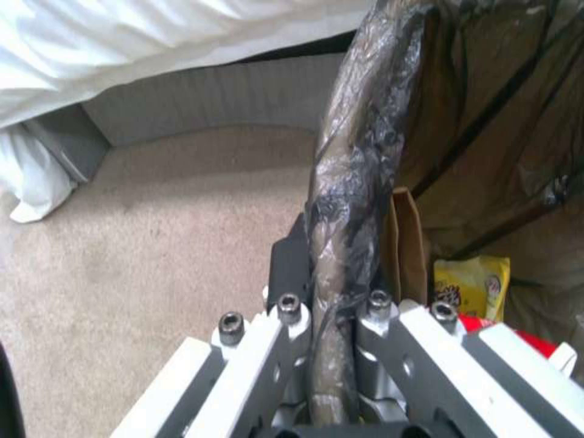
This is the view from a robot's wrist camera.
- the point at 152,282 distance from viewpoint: 61.4 cm
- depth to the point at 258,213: 65.3 cm
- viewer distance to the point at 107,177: 77.1 cm
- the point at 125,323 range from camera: 58.1 cm
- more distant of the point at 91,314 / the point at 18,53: the point at 91,314
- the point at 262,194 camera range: 67.4 cm
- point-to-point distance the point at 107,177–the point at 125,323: 34.0 cm
